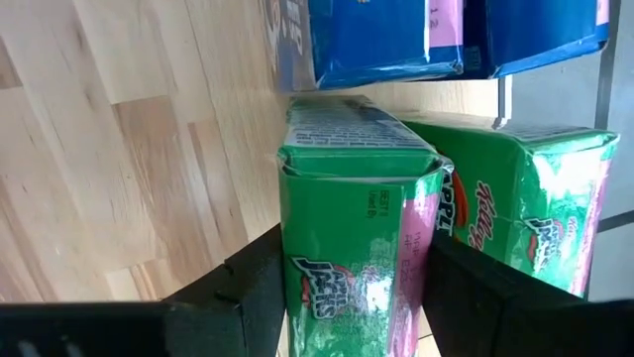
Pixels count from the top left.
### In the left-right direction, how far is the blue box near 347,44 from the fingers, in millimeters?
4 millimeters left

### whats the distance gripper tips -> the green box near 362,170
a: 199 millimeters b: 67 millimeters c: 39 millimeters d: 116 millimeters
c

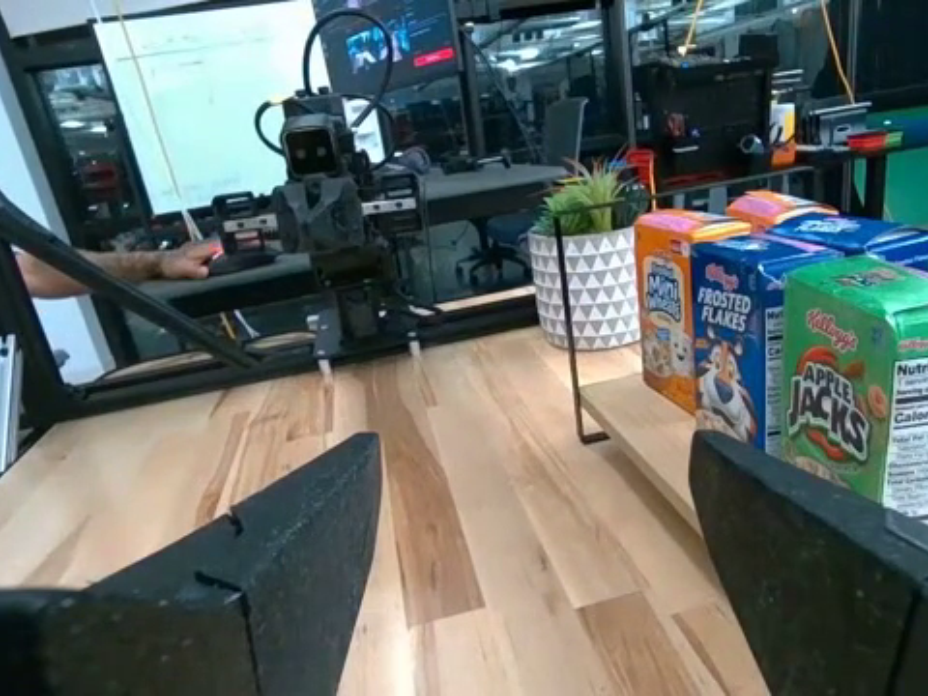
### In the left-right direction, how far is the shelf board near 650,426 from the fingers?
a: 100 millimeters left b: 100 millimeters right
b

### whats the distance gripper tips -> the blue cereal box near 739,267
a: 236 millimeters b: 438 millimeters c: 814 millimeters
a

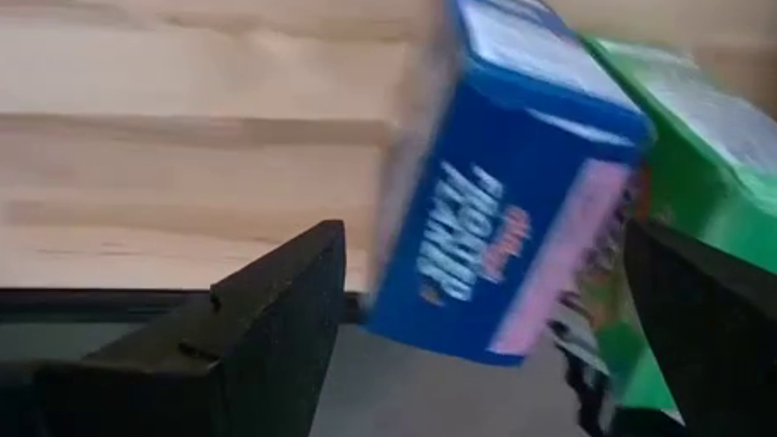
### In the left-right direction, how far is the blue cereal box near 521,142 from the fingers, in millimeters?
7 millimeters right

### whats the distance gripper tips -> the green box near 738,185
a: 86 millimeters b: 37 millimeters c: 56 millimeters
c

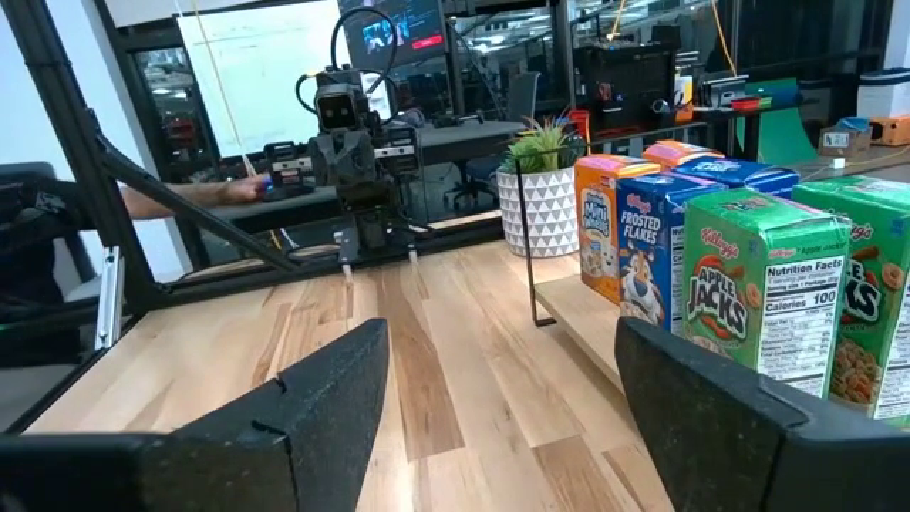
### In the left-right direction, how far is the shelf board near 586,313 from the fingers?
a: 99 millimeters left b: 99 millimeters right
b

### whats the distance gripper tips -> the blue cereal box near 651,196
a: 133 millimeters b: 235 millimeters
b

